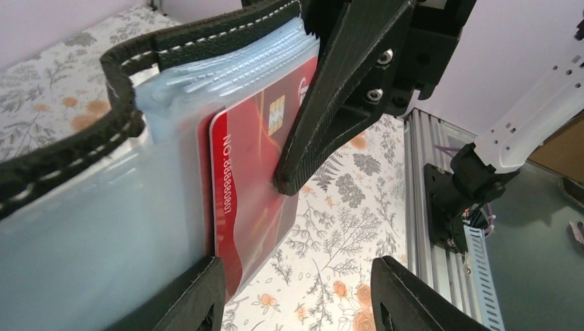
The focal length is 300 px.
Should the TCP slide left or right to align with the red credit card located at (254, 212)? Tell me briefly.
Answer:
My answer: left.
Report the distance the red credit card located at (254, 212) lies ahead of the fingertips along the gripper's heading. Tell me briefly.
Answer:
0.7 centimetres.
